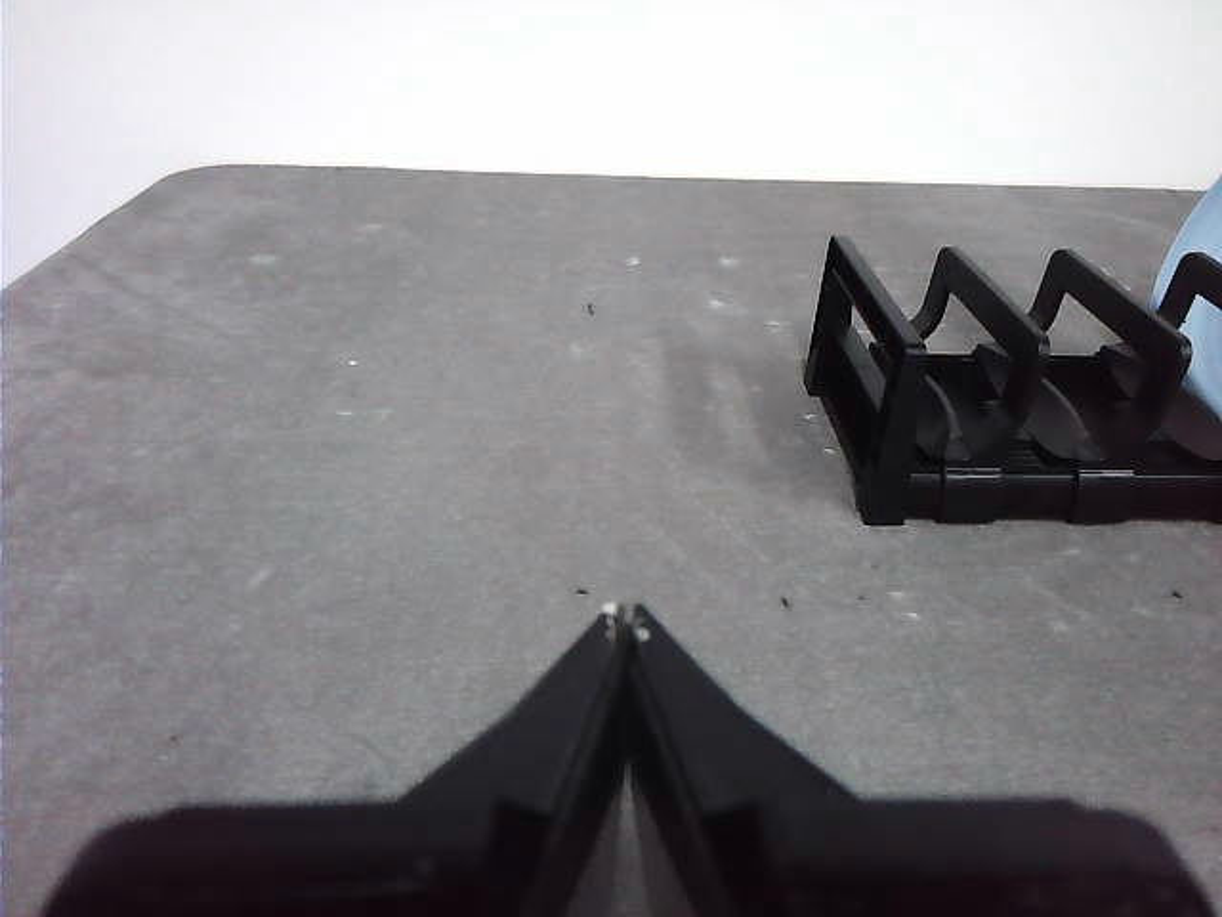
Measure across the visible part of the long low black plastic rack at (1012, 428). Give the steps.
Actual span ≈ 16.5 cm
Opposite edges: (804, 380), (1182, 380)
Apparent span = 1182 − 804 = 378 px
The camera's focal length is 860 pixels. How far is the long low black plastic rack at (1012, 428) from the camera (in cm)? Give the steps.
Depth = focal length × actual span ÷ apparent span = 860 × 16.5 ÷ 378 = 37.5 cm
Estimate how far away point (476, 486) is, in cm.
36.6
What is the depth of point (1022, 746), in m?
0.264
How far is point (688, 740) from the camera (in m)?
0.089
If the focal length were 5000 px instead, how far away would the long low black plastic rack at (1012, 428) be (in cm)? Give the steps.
Depth = focal length × actual span ÷ apparent span = 5000 × 16.5 ÷ 378 = 218.3 cm
